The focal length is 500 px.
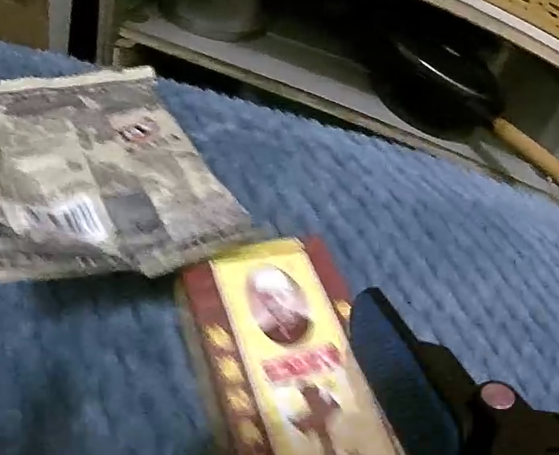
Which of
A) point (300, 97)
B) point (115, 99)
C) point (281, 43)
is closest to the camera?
point (115, 99)

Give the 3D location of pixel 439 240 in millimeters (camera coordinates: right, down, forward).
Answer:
(80, 8, 239)

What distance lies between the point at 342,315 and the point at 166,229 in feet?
0.23

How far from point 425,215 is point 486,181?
7.1 cm

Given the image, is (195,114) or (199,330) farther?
(195,114)

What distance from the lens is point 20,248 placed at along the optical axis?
136 millimetres

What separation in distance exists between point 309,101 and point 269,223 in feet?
1.56

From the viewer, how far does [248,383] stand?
0.483 ft

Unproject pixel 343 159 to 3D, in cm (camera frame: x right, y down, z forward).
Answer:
(3.4, -3.4, 25.8)

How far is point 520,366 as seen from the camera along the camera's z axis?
0.20 meters

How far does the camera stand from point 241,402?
143 mm

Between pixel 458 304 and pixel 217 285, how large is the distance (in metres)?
0.12

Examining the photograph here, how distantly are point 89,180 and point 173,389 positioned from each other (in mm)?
79

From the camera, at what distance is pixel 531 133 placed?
2.159ft

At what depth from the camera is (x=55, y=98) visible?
0.20 metres

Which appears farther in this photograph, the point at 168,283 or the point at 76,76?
the point at 76,76

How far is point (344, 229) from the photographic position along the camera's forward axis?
225 millimetres

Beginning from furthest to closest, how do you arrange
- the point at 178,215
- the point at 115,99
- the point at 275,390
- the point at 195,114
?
the point at 195,114
the point at 115,99
the point at 178,215
the point at 275,390

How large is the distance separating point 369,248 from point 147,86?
13.0cm

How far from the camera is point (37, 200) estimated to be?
15.8 centimetres

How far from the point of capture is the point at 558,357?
21.2cm

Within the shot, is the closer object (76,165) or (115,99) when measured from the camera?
(76,165)

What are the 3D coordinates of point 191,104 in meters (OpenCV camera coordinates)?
(-0.045, -0.064, 0.248)
